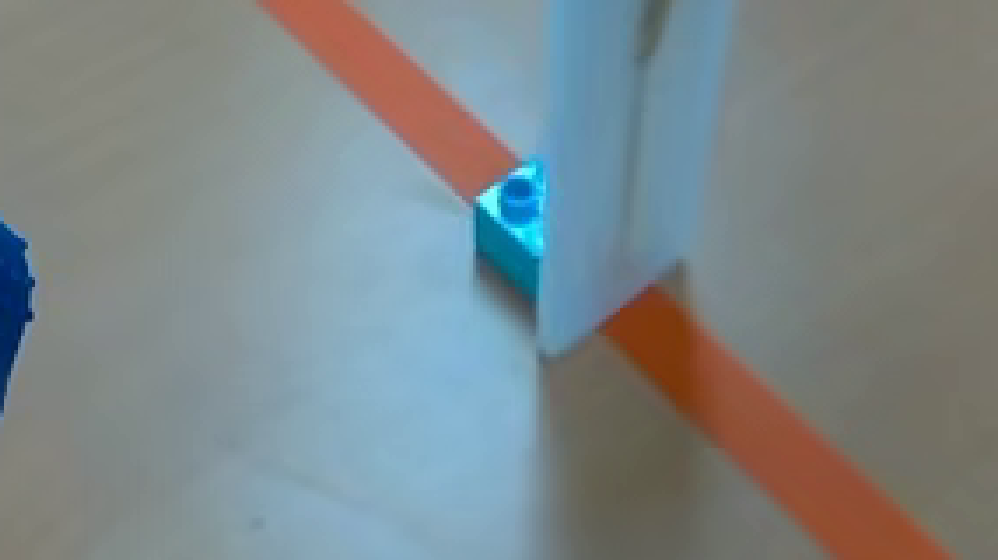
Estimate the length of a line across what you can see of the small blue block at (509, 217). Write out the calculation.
Real span ≈ 2.7 cm
Opposite edges: (509, 173), (509, 285)
Span in pixels = 285 - 173 = 112 px
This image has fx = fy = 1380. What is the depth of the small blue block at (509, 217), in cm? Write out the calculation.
Depth = focal length * real span / span in pixels = 1380 * 2.7 / 112 = 33.3 cm
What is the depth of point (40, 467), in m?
0.310
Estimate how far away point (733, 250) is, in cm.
34.3
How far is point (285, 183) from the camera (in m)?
0.355
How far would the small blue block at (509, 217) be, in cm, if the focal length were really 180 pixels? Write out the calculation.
Depth = focal length * real span / span in pixels = 180 * 2.7 / 112 = 4.3 cm
